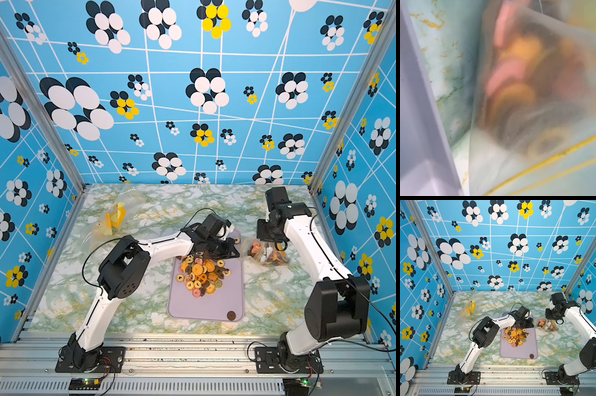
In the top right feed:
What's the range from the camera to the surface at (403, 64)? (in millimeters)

Depth: 105 mm.

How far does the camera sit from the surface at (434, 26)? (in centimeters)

Roughly 12.1 cm.

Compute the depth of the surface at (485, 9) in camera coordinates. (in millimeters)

Looks like 152 mm.

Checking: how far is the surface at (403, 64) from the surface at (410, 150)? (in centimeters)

That's roughly 4.0 cm.

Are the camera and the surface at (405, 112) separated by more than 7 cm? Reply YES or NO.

YES.

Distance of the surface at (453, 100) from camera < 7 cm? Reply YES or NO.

NO.

